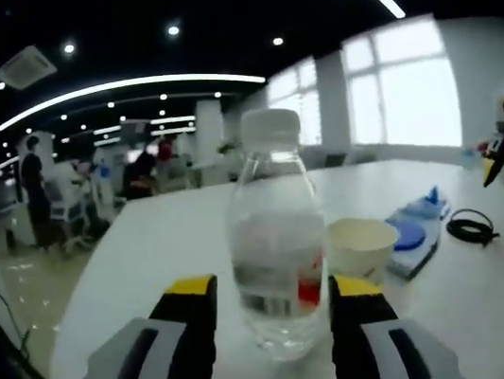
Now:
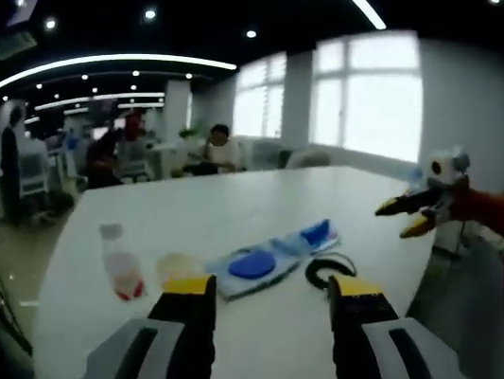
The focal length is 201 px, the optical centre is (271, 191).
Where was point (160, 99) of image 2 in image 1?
[190, 122]
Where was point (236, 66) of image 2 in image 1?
[265, 79]
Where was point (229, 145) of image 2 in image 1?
hidden
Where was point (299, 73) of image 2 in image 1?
[330, 75]
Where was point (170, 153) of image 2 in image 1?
[211, 169]
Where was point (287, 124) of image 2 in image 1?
[327, 128]
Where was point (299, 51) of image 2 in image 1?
[326, 53]
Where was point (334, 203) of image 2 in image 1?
[416, 183]
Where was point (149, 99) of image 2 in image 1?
[179, 123]
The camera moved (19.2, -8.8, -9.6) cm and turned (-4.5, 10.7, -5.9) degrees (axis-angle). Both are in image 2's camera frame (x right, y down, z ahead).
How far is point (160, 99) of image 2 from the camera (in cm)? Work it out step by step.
Same point in image 1: (190, 122)
Lens distortion: too large to triangulate
Estimated depth ≈ 485.2 cm
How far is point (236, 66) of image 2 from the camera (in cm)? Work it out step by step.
Same point in image 1: (265, 79)
Lens distortion: too large to triangulate
Estimated depth ≈ 412.6 cm
